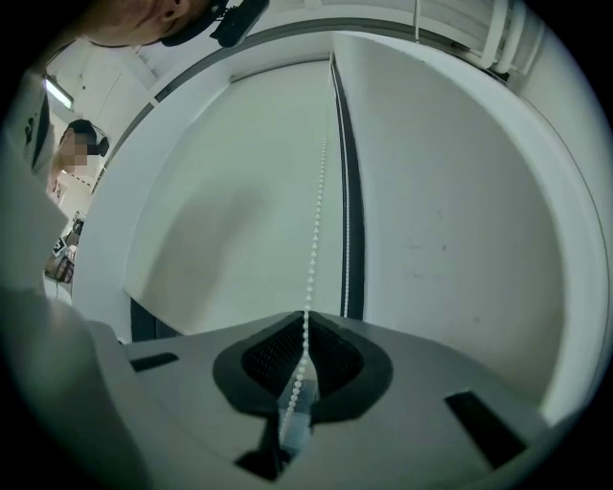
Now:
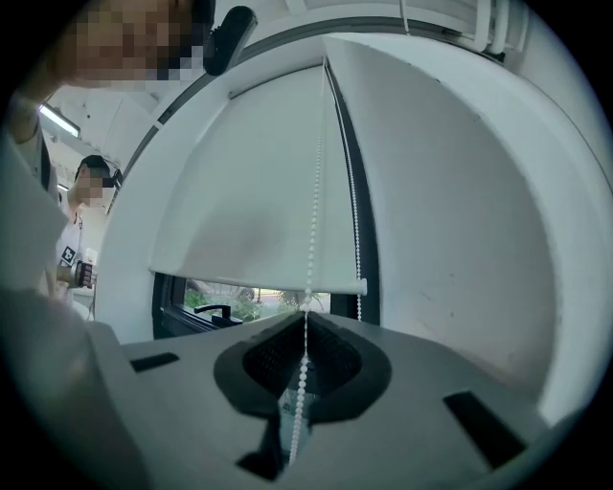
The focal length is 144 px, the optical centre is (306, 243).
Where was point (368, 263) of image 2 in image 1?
[356, 246]
